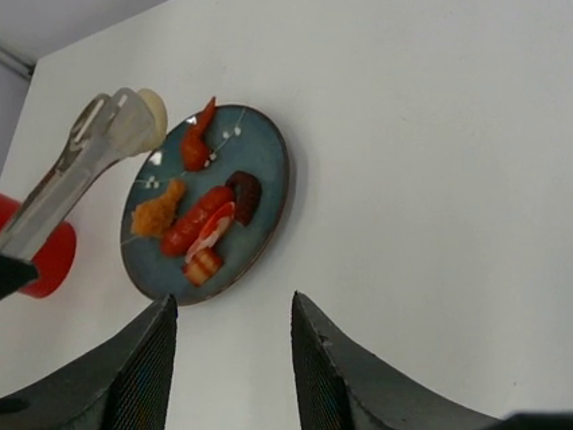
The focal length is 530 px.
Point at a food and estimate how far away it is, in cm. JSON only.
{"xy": [155, 212], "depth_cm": 53.1}
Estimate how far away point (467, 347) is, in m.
0.351
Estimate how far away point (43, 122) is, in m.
0.821
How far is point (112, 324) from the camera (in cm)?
56.5
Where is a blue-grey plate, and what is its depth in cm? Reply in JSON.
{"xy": [245, 139], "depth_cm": 52.2}
